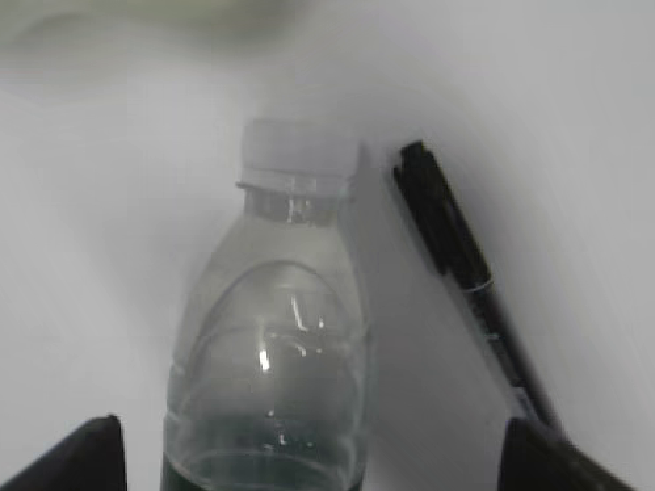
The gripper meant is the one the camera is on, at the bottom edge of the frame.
What's the remaining forward stroke to the bottle at 268,393? approximately 47 mm
If I wanted my jaws lined up with the bottle at 268,393, how far would I slide sideways? 10 mm left
